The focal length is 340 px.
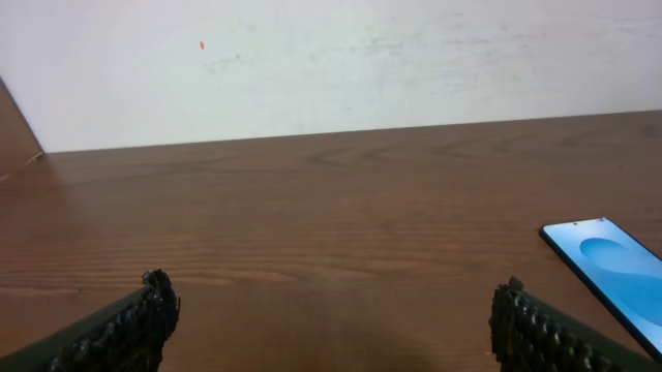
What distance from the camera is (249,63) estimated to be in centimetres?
54.5

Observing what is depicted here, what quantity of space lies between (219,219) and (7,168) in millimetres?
442

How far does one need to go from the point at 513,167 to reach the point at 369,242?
10.01 inches

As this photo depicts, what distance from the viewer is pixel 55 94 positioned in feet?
1.844

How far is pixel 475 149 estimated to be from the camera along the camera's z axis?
20.59 inches

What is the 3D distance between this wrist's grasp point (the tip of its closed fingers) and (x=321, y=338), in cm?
19.0

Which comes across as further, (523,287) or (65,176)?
(65,176)

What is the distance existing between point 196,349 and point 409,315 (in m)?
0.173

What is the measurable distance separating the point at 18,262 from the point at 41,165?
0.294 m

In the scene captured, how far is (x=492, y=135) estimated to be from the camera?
558 millimetres

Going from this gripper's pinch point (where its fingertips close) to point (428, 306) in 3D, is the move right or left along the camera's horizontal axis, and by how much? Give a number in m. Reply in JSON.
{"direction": "right", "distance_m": 0.082}

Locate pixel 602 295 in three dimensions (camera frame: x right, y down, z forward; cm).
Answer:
(22.4, 9.0, 27.7)

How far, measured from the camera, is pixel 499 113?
1.961ft

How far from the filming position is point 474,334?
0.258 m

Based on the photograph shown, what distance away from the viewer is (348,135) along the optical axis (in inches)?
23.54

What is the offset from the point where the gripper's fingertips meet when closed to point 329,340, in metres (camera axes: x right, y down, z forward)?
(-0.002, 0.087, 0.168)

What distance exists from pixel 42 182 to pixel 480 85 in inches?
28.79

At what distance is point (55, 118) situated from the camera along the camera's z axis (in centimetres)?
58.3

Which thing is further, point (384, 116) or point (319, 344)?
point (384, 116)

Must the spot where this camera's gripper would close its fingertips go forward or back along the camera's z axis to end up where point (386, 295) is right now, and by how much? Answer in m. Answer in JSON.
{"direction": "forward", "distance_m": 0.202}

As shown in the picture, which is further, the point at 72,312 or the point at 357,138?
the point at 357,138

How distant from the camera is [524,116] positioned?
0.602 m

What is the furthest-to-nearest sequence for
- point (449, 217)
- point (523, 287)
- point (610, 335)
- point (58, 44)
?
1. point (58, 44)
2. point (449, 217)
3. point (523, 287)
4. point (610, 335)

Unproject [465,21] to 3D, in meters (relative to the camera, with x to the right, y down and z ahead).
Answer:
(0.207, -0.258, 0.520)

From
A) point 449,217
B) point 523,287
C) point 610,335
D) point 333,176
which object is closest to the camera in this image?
point 610,335

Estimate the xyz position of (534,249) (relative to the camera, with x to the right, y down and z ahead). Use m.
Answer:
(0.199, 0.063, 0.331)

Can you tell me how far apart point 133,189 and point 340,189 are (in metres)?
0.303
